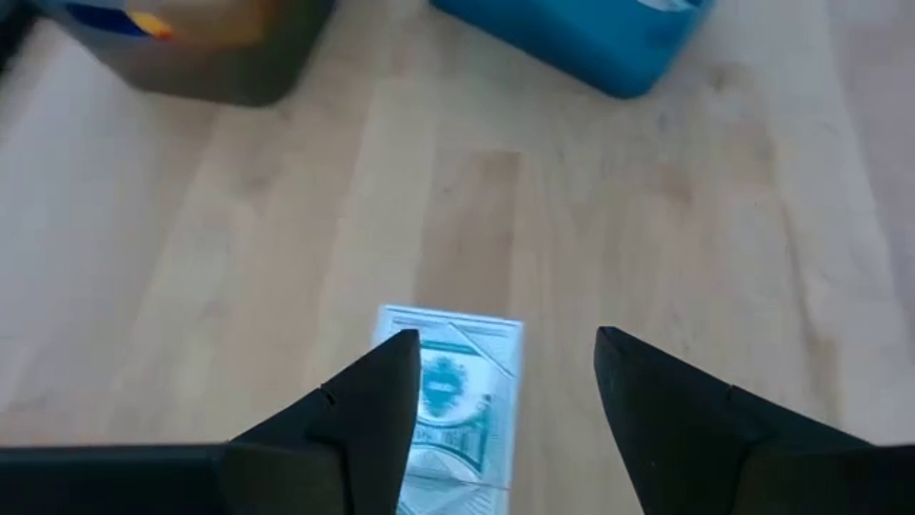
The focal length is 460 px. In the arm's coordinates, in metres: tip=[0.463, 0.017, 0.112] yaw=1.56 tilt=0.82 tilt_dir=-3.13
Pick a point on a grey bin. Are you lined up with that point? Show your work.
Grey bin: at (223, 49)
Going straight down, the gripper lands at: (493, 408)
Gap right in the picture ≈ -0.138 m
Gap up in the picture ≈ 0.179 m
Picture right, in the arm's axes = (cos(yaw), sin(yaw)) = (cos(1.56), sin(1.56)) = (0.011, 1.000)
Picture up, in the arm's axes = (-sin(yaw), cos(yaw)) = (-1.000, 0.011)
Move = gap right × picture right + gap up × picture up = -0.138 × (0.011, 1.000) + 0.179 × (-1.000, 0.011) = (-0.181, -0.136) m
Target = tip + move = (0.463, 0.017) + (-0.181, -0.136) = (0.282, -0.119) m
Distance to move = √((-0.181)² + (-0.136)²) = 0.226 m
Lined up (within 0.02 m)? 0.226 ≥ 0.02, so no
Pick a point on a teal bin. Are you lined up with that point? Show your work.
Teal bin: at (611, 40)
Going straight down, the gripper lands at: (493, 408)
Gap right in the picture ≈ 0.066 m
Gap up in the picture ≈ 0.179 m
Picture right, in the arm's axes = (cos(yaw), sin(yaw)) = (cos(1.56), sin(1.56)) = (0.011, 1.000)
Picture up, in the arm's axes = (-sin(yaw), cos(yaw)) = (-1.000, 0.011)
Move = gap right × picture right + gap up × picture up = 0.066 × (0.011, 1.000) + 0.179 × (-1.000, 0.011) = (-0.178, 0.068) m
Target = tip + move = (0.463, 0.017) + (-0.178, 0.068) = (0.285, 0.085) m
Distance to move = √((-0.178)² + 0.068²) = 0.191 m
Lined up (within 0.02 m)? 0.191 ≥ 0.02, so no
